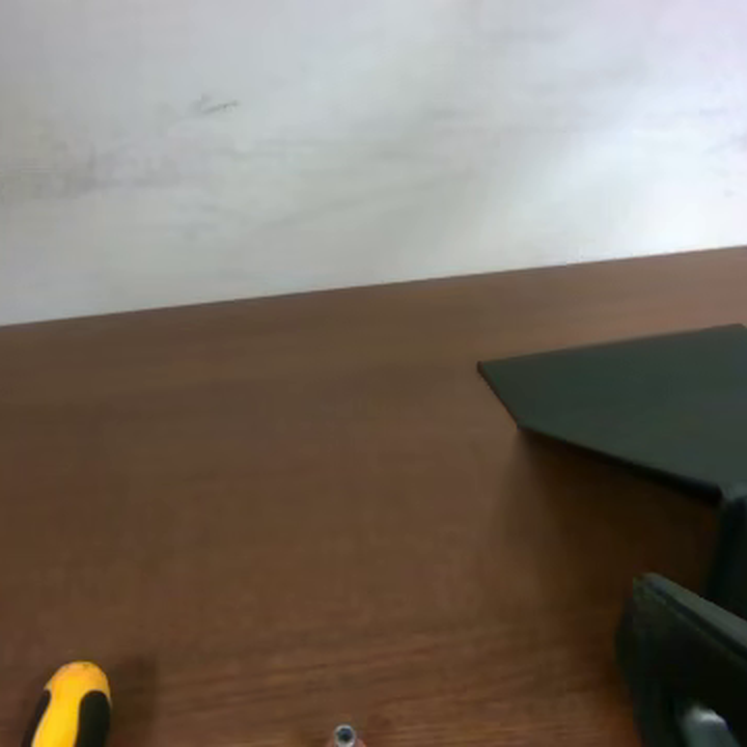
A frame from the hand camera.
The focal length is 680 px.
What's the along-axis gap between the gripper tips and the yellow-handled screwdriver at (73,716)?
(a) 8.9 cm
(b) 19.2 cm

a

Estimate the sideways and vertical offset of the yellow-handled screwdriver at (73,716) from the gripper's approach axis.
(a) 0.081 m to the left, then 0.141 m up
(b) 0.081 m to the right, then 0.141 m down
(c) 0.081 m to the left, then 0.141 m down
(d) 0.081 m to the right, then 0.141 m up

c

